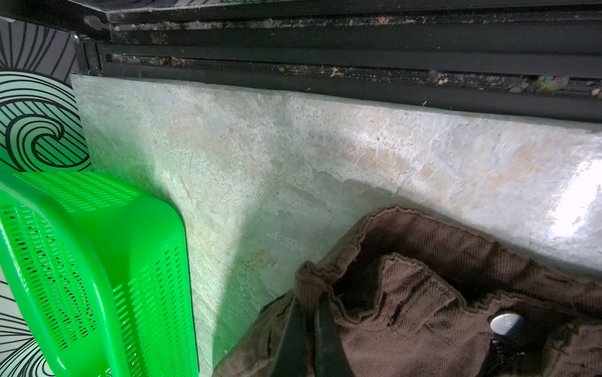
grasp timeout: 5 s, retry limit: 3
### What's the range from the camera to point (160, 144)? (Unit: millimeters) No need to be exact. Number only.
232

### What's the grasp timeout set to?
The grasp timeout is set to 5 s.

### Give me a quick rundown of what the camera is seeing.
A bright green perforated plastic basket sits on the left, and a piece of brown fabric with a shiny metal button is bunched up at the bottom right, with the dark gripper at its edge. Both are by a pale, marble-look surface. Black tracks with dirt and debris in them run along the top, and there's a black-and-white wave pattern at the left edge.

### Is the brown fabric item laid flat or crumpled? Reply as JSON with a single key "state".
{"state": "crumpled"}

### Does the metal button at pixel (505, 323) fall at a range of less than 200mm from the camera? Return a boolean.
true

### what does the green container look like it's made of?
Plastic

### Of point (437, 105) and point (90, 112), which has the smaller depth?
point (437, 105)

